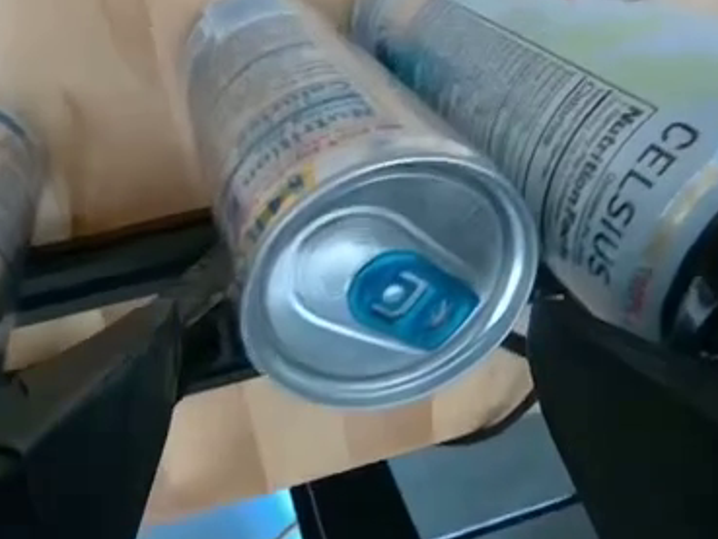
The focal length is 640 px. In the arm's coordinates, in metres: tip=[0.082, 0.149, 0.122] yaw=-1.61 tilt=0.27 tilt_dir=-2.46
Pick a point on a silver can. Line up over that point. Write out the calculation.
Silver can: pixel (707, 152)
Spot straight below the gripper: (357, 306)
Gap right in the image ≈ 0.051 m
Gap up in the image ≈ 0.031 m
Image right, in the arm's axes = (cos(yaw), sin(yaw)) = (cos(-1.61), sin(-1.61)) = (-0.039, -0.999)
Image up, in the arm's axes = (-sin(yaw), cos(yaw)) = (0.999, -0.039)
Move = gap right × image right + gap up × image up = 0.051 × (-0.039, -0.999) + 0.031 × (0.999, -0.039) = (0.029, -0.052) m
Goal = tip + move = (0.082, 0.149) + (0.029, -0.052) = (0.111, 0.097) m
Distance to move = √(0.029² + (-0.052)²) = 0.060 m
Lined up before the move (within 0.02 m)? 0.060 ≥ 0.02, so no
